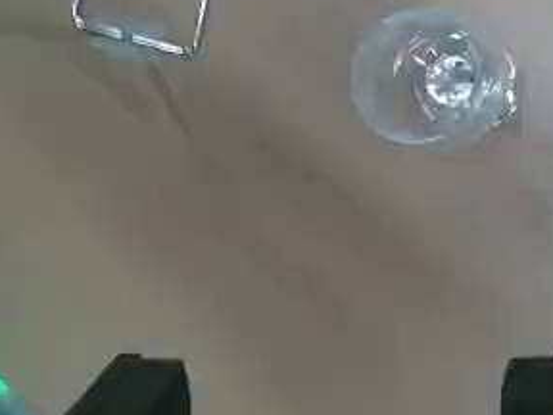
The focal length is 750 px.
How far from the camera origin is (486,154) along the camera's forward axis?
0.523m

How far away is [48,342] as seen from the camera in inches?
27.66

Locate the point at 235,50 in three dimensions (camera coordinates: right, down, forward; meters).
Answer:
(-0.032, -0.124, 0.589)

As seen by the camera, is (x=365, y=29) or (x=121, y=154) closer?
(x=365, y=29)

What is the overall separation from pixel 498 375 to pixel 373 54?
256 mm

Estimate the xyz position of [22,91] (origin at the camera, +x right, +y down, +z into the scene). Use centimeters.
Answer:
(-21.5, -10.2, 67.3)

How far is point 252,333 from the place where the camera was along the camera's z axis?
62.2 centimetres

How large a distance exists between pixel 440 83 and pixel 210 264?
0.239m

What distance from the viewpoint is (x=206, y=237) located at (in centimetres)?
62.5

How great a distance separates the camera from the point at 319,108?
568 mm

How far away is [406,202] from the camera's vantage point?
0.553m

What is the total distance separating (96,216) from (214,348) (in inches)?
5.89

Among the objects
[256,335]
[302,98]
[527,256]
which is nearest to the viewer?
[527,256]

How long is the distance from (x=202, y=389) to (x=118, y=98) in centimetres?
24.9

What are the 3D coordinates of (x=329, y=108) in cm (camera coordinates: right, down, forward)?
(4.1, -7.6, 56.5)

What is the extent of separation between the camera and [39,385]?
0.714m

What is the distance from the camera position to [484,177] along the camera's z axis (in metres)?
0.526

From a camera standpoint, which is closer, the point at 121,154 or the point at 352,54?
the point at 352,54

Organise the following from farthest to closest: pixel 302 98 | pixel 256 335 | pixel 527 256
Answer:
pixel 256 335 → pixel 302 98 → pixel 527 256

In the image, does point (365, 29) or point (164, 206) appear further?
point (164, 206)

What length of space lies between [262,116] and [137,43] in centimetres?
12.4

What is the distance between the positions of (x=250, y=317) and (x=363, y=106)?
0.196 metres

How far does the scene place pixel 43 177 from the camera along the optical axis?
67.8 cm
